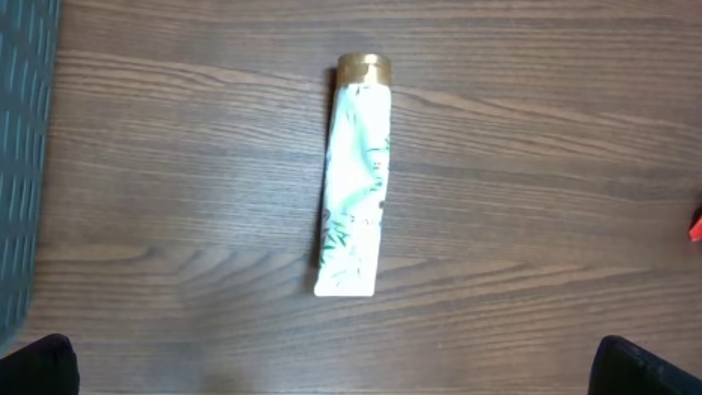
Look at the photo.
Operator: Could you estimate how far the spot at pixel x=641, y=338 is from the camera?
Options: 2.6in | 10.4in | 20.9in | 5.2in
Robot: 20.9in
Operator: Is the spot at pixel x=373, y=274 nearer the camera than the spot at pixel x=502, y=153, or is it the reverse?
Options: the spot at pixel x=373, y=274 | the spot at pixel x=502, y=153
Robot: the spot at pixel x=373, y=274
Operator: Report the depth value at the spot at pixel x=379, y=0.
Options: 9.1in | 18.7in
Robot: 18.7in
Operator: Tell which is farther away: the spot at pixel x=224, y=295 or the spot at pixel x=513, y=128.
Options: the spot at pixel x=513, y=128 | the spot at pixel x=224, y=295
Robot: the spot at pixel x=513, y=128
